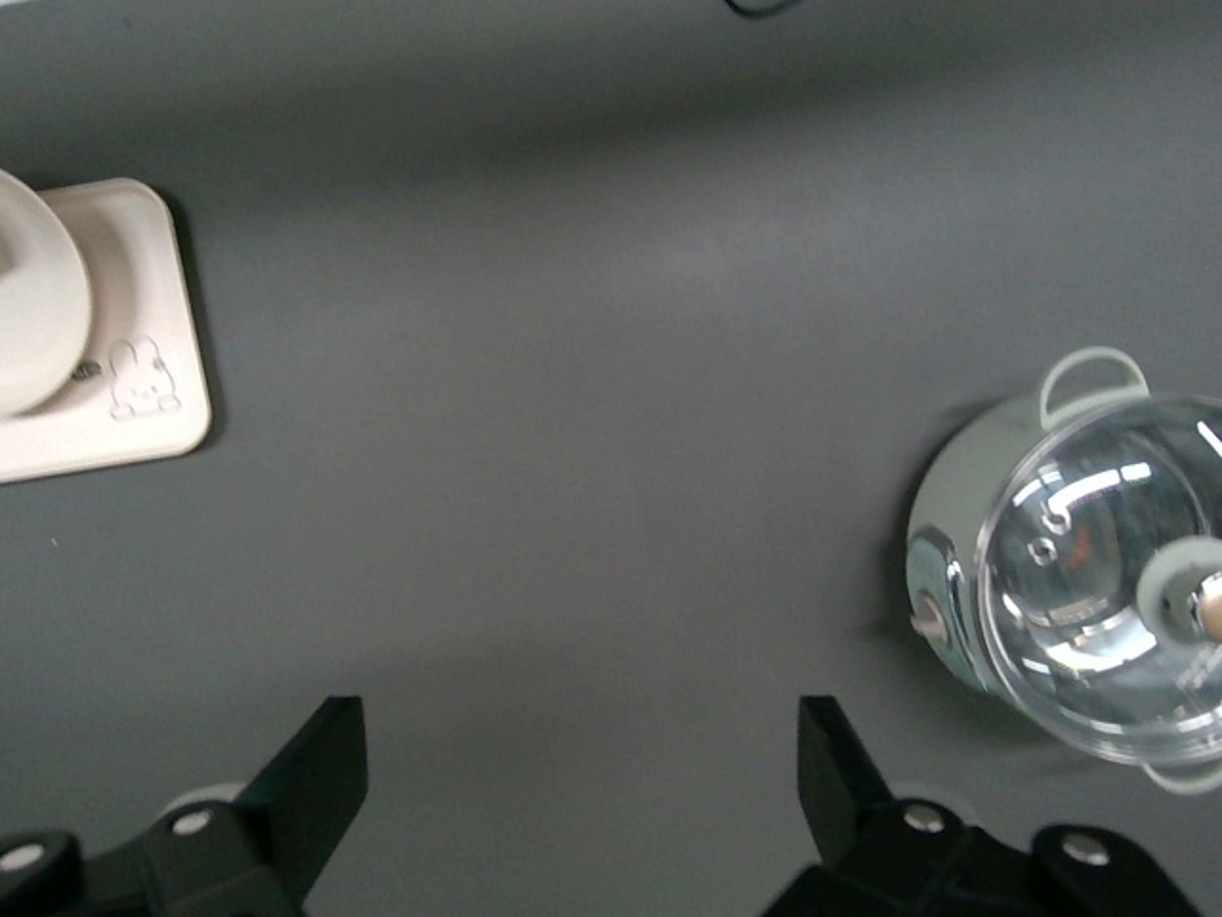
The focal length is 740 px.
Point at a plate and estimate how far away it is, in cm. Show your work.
Pixel: (44, 281)
Edge pixels: (45, 205), (45, 400)
Size in pixels = 400 − 205 = 195 px
Physical size ≈ 15.7 cm
Depth = focal length × physical size / size in pixels = 740 × 15.7 / 195 = 59.6 cm
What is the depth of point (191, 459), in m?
0.62
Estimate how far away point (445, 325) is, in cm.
60.5
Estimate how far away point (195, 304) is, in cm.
60.8
